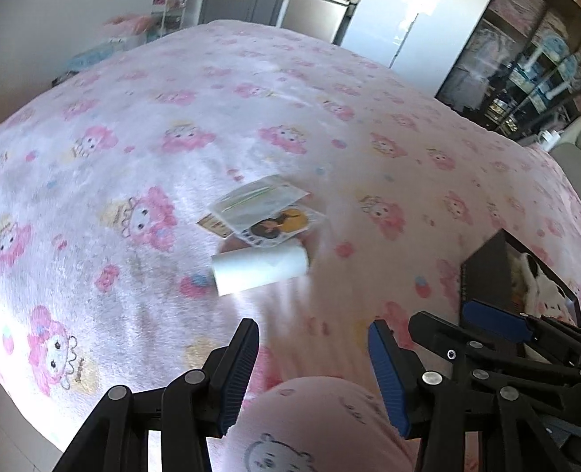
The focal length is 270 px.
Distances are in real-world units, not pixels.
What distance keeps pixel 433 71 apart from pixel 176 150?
1898 mm

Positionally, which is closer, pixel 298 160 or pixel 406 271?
pixel 406 271

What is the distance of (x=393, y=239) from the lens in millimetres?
382

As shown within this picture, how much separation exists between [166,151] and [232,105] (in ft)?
0.628

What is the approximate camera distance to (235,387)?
0.080m

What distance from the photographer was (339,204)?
1.296 ft

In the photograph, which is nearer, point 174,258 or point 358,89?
point 174,258

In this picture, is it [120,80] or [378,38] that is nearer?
[120,80]

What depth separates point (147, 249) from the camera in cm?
27.6

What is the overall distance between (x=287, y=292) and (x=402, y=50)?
6.334 ft

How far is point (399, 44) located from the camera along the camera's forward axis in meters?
1.421

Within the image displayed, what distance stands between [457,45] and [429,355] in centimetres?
198.4

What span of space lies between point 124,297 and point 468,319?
1.004 feet

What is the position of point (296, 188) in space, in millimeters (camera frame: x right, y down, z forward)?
(8, -66, 375)

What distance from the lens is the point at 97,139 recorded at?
34.7 cm

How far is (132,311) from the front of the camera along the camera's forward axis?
0.753 feet

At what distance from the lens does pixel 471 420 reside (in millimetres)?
54

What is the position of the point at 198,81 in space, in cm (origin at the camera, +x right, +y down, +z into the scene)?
(-21.6, -35.4, 52.9)

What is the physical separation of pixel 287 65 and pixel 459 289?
0.740 m

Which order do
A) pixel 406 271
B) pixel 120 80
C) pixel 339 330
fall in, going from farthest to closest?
pixel 120 80, pixel 406 271, pixel 339 330

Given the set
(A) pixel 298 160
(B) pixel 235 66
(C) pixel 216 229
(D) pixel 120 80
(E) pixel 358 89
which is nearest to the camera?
(C) pixel 216 229

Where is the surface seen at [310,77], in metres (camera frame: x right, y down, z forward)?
(0.048, -0.453, 0.683)

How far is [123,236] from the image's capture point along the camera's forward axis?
273 mm
